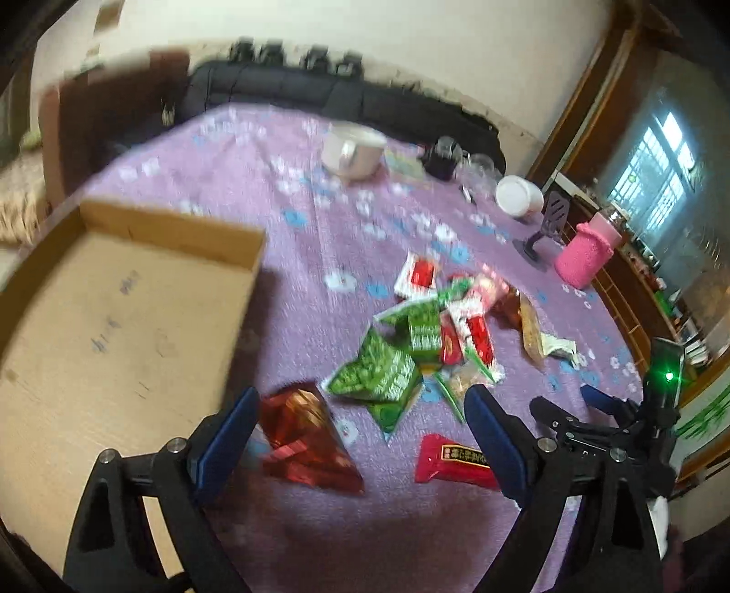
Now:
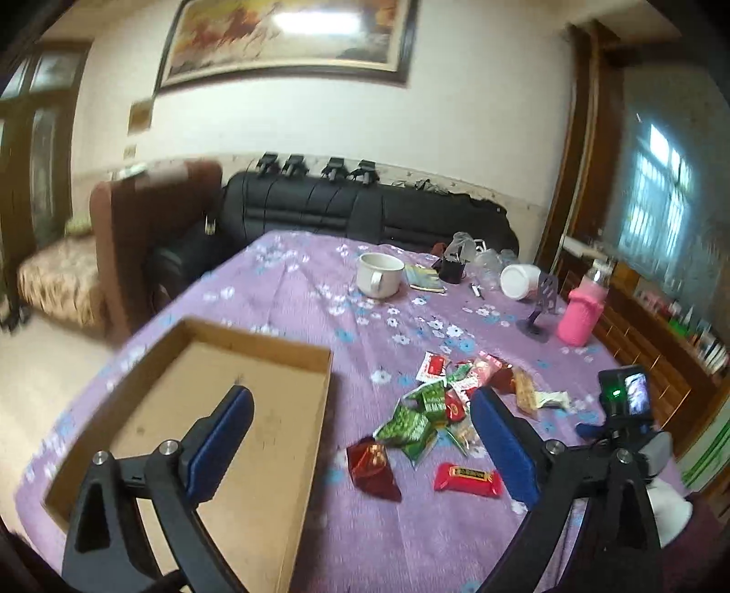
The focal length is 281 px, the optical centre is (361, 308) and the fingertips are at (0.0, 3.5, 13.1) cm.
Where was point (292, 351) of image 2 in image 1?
[207, 236]
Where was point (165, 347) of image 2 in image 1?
[48, 243]
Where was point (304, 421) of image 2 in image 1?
[209, 350]
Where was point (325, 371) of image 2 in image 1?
[250, 268]
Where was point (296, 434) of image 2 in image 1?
[195, 374]
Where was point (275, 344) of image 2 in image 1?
[185, 226]
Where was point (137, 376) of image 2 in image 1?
[14, 285]
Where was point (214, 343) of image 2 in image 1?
[112, 232]
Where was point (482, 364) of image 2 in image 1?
[486, 282]
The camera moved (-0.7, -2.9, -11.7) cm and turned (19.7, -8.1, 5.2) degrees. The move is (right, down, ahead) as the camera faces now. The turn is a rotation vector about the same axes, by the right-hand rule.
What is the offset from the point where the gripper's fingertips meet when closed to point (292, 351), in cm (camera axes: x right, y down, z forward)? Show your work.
In image 1: (207, 236)
Lens distortion: too large to triangulate
Depth by eye ≈ 31.1 cm
Right of the camera ≈ -7.9 cm
Down from the camera ≈ 4.9 cm
From the fingertips = (right, down, depth) - fingertips = (-7.9, 4.9, 31.1) - (0.0, 3.5, 13.1) = (-7.9, 1.4, 18.0) cm
Would the fingertips close on that exact spot? no
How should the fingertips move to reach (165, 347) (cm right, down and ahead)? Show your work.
In image 1: (48, 243)
Lens distortion: too large to triangulate
Depth by eye ≈ 26.4 cm
Right of the camera ≈ -22.5 cm
Down from the camera ≈ 4.5 cm
From the fingertips = (right, down, depth) - fingertips = (-22.5, 4.5, 26.4) - (0.0, 3.5, 13.1) = (-22.5, 1.0, 13.3) cm
Would the fingertips close on that exact spot? no
